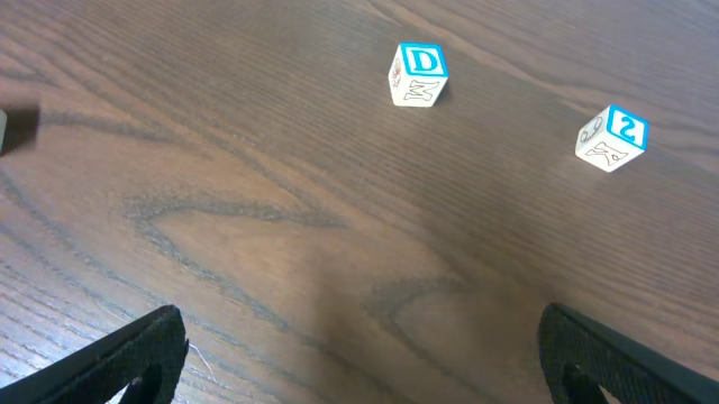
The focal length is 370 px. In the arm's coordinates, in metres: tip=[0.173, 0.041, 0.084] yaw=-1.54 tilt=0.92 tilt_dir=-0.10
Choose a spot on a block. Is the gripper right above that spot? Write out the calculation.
Block: at (418, 77)
Where the gripper would land: (322, 359)
Gap right in the picture ≈ 0.050 m
Gap up in the picture ≈ 0.166 m
Picture right, in the arm's axes = (cos(yaw), sin(yaw)) = (cos(-1.54), sin(-1.54)) = (0.031, -1.000)
Picture up, in the arm's axes = (-sin(yaw), cos(yaw)) = (1.000, 0.031)
Move = gap right × picture right + gap up × picture up = 0.050 × (0.031, -1.000) + 0.166 × (1.000, 0.031) = (0.168, -0.045) m
Target = tip + move = (0.173, 0.041) + (0.168, -0.045) = (0.341, -0.004) m
Distance to move = √(0.168² + (-0.045)²) = 0.174 m
Lined up (within 0.02 m)? 0.174 ≥ 0.02, so no
